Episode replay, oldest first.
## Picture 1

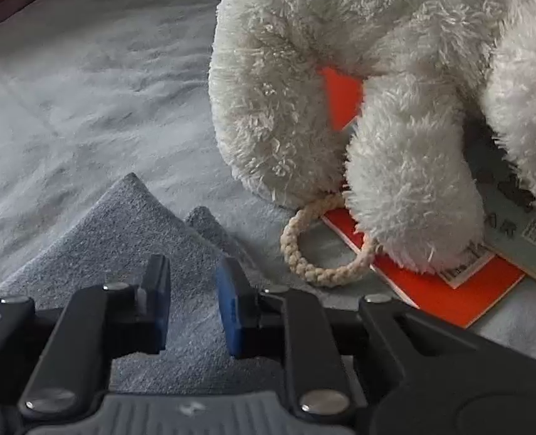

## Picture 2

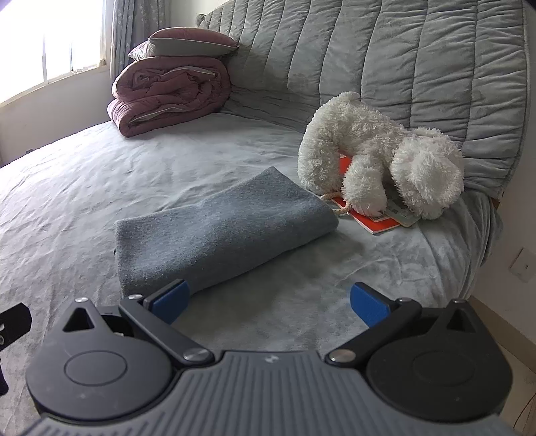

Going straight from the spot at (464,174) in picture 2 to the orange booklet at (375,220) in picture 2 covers 24.7 cm.
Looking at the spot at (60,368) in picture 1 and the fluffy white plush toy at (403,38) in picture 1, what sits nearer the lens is the spot at (60,368) in picture 1.
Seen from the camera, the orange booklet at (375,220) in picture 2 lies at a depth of 34.6 cm.
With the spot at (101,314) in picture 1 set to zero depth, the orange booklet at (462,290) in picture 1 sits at 13.4 cm.
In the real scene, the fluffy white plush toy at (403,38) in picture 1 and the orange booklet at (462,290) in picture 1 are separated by 12.6 cm, point to point.
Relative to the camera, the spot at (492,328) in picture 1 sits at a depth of 19.9 cm.
